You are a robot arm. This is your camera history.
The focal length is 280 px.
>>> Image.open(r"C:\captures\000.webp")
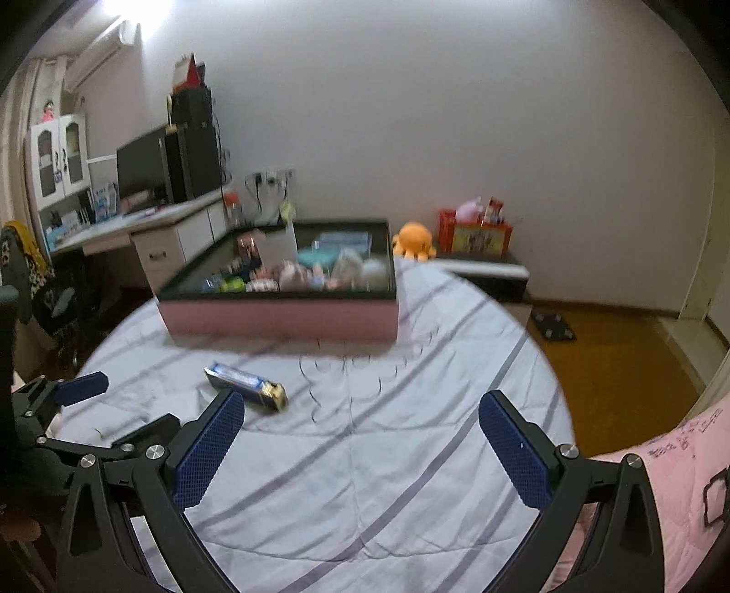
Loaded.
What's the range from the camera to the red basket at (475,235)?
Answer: Around 1140 mm
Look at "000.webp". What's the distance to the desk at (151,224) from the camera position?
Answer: Around 881 mm
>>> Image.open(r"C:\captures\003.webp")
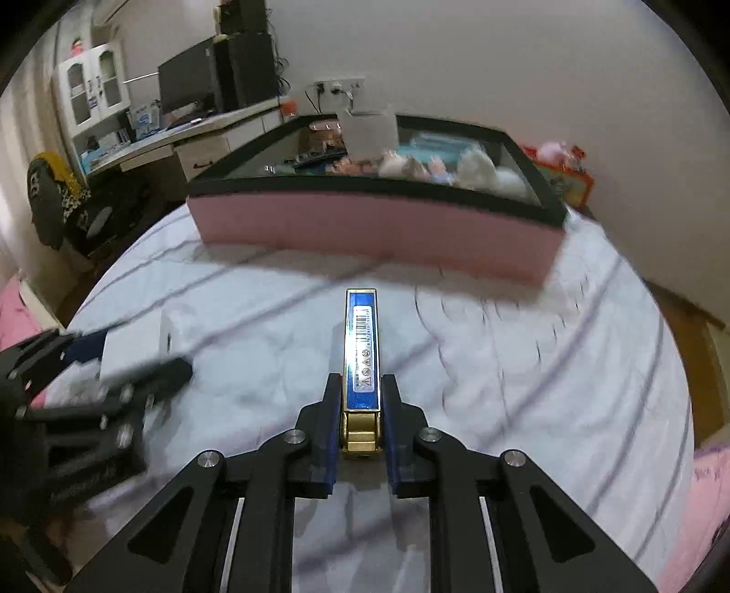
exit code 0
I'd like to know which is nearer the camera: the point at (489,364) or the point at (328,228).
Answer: The point at (489,364)
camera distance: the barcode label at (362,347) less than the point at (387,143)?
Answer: Yes
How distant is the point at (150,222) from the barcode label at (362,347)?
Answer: Around 2259 mm
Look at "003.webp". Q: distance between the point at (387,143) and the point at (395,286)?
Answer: Around 143 mm
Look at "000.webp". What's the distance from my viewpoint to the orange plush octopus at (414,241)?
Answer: Around 1108 mm
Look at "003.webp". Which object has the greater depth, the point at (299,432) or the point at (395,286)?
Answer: The point at (395,286)
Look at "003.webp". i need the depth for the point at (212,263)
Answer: Around 193 mm
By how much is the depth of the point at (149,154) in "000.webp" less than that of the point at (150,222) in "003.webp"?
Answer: 565 mm
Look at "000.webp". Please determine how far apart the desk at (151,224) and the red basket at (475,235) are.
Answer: Around 1391 mm
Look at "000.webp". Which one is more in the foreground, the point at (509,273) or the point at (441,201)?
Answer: The point at (509,273)
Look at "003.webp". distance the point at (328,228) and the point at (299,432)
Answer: Around 136 mm
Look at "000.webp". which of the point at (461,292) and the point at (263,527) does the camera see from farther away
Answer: The point at (461,292)
